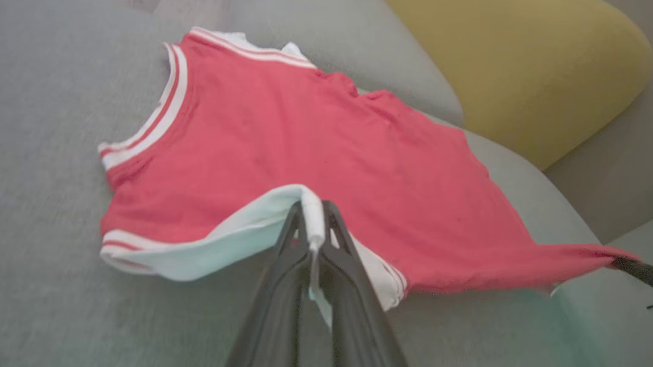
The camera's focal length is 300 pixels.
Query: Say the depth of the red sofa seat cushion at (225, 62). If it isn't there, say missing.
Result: missing
